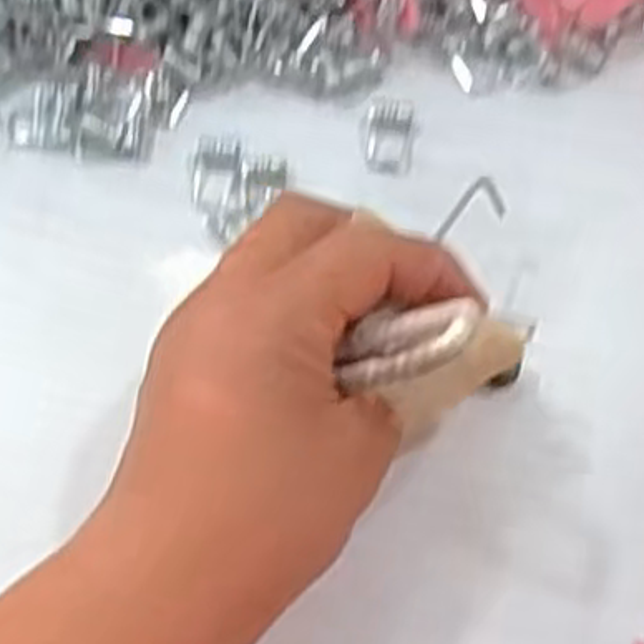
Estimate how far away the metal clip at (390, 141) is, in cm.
39.0
